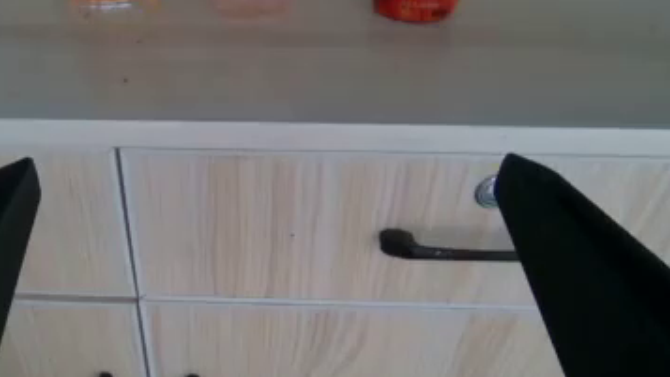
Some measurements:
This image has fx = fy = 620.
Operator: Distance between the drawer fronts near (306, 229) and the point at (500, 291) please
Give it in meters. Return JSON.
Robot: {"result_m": 0.156}
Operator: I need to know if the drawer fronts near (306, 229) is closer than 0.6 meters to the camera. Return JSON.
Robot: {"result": true}
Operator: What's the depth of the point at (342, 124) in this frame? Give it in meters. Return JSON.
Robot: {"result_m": 0.354}
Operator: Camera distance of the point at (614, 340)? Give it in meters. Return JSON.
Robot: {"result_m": 0.095}
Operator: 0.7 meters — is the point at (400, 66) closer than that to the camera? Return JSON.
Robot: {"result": true}
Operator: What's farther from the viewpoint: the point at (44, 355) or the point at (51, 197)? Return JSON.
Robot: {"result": "point at (44, 355)"}
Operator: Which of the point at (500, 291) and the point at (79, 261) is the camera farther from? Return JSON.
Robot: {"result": "point at (500, 291)"}
